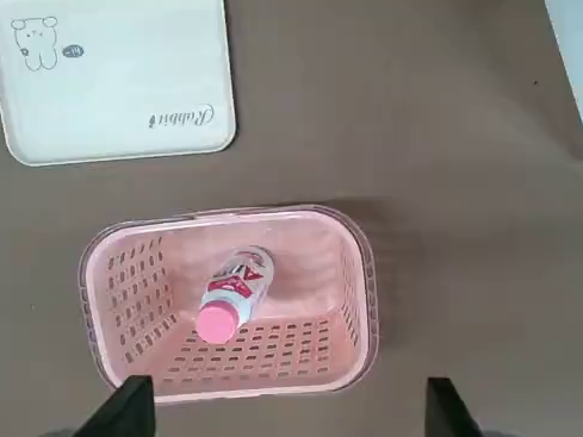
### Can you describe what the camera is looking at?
A brownish-grey surface holds a pink slotted basket with a small pink-capped bottle lying inside it. Above it is a white tray with a cartoon animal and some lettering, partly cut off by the frame. Dark gripper fingers show at the bottom edge.

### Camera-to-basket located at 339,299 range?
62.2 centimeters

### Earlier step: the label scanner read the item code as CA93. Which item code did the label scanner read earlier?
CA93

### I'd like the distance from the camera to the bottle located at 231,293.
46.7 centimeters

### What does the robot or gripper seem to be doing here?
It seems to be moving a small bottle into or out of a basket, though a single photo doesn't show which.

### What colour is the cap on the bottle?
Pink

